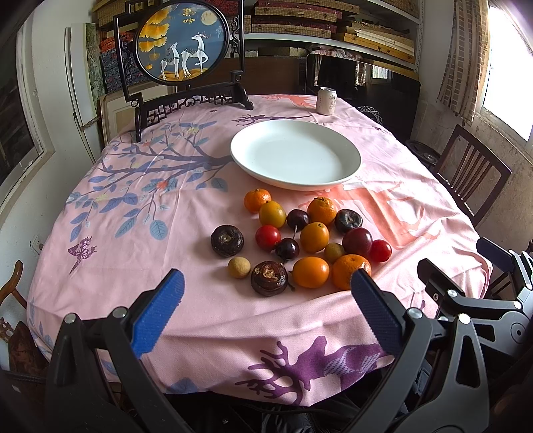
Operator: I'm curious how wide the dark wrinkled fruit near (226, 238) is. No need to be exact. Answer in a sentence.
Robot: My estimate is 0.04 m.
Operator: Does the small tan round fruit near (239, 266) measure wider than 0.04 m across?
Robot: no
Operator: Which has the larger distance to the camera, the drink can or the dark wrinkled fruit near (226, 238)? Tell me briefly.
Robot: Probably the drink can.
